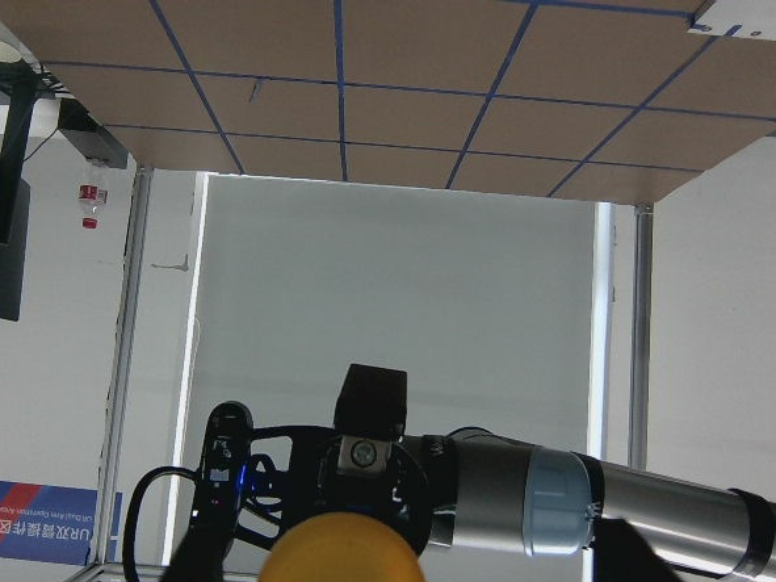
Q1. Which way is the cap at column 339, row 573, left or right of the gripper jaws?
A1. Left.

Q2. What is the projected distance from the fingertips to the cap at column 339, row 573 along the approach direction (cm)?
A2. About 10.0 centimeters.

